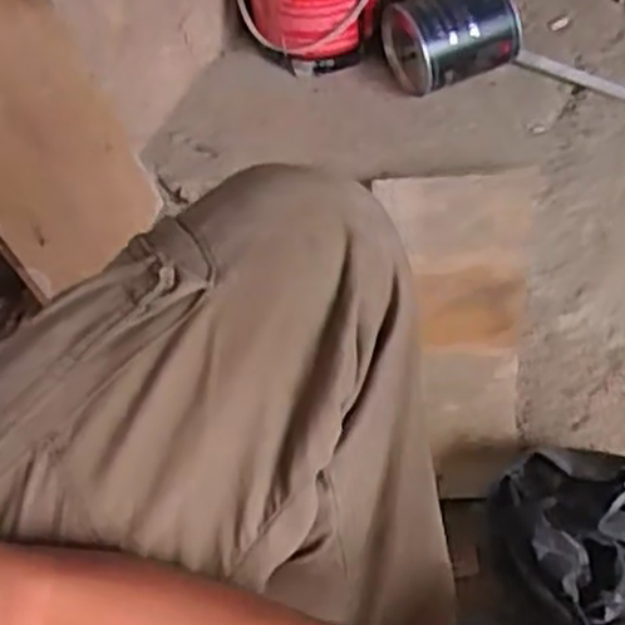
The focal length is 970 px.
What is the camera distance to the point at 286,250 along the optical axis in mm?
423

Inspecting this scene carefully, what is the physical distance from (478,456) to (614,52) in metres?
0.58

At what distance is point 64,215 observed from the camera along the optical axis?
900mm

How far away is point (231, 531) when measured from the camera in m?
0.45

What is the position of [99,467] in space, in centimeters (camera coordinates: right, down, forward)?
(-8.9, 6.5, 42.8)

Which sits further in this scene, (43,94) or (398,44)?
(398,44)

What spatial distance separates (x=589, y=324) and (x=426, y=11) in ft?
1.30

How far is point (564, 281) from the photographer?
951 millimetres

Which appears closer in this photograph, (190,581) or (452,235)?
(190,581)

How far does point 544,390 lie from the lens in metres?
0.92

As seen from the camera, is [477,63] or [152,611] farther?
[477,63]

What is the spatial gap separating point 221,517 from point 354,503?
0.10 metres

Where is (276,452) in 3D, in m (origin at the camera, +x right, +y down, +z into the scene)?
(-0.015, 0.061, 0.438)

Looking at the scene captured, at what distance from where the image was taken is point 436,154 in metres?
1.05

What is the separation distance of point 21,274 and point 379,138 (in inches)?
16.25

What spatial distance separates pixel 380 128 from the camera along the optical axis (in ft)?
3.57

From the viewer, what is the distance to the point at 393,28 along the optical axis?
3.599ft

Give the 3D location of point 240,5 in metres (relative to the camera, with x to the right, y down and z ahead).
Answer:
(-0.085, -0.365, 1.144)

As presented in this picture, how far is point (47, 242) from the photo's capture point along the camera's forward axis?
88.8cm

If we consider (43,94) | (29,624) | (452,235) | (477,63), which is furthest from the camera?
(477,63)

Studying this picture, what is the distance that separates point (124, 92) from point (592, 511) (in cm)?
65.2

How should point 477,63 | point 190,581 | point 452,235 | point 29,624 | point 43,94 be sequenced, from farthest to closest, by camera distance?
point 477,63
point 452,235
point 43,94
point 190,581
point 29,624

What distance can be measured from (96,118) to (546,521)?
0.54m
